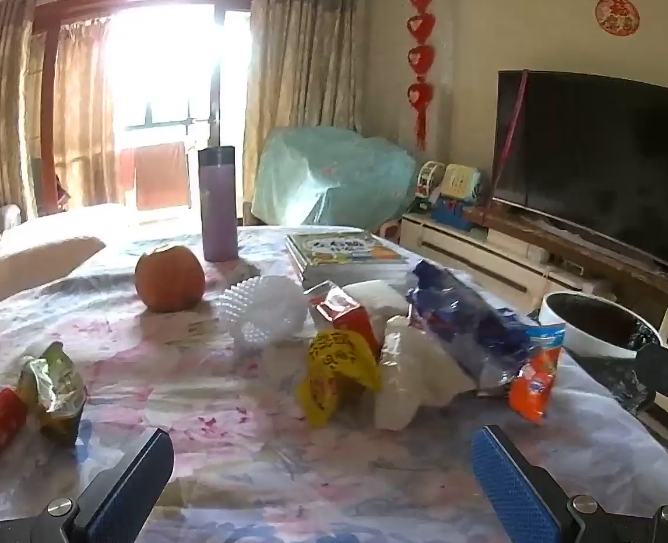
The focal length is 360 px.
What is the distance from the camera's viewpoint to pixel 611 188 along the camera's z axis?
3.659 ft

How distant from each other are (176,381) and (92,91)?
147.50 inches

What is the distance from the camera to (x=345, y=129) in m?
2.544

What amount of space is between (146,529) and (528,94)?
1858mm

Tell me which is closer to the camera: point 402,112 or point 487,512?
point 487,512

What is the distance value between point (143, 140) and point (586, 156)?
3621mm

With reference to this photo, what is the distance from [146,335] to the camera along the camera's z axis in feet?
1.121

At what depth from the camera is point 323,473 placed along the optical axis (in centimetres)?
19.2

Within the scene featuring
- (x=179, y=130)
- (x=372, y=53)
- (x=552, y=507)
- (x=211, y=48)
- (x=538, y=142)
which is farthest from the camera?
(x=179, y=130)

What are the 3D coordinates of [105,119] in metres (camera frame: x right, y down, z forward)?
(-2.182, -1.584, 2.800)

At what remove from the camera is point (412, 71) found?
219.0 centimetres

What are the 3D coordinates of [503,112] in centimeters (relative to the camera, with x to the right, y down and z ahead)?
(80.1, -78.7, 148.2)

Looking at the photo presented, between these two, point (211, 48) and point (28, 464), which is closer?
point (28, 464)

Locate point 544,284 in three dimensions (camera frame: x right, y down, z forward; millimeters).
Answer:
(842, 23, 1278)

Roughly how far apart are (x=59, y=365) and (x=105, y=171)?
11.686 ft

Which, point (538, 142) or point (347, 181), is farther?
point (347, 181)

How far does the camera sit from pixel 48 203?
1.934m

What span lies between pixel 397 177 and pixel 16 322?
1.923 metres

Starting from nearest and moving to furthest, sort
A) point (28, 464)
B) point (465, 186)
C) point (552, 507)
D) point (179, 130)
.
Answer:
point (552, 507) < point (28, 464) < point (465, 186) < point (179, 130)

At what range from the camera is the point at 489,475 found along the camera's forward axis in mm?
89

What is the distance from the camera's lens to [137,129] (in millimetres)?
3062

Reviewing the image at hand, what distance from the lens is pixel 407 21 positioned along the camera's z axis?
2.104m

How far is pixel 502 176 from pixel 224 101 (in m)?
1.941
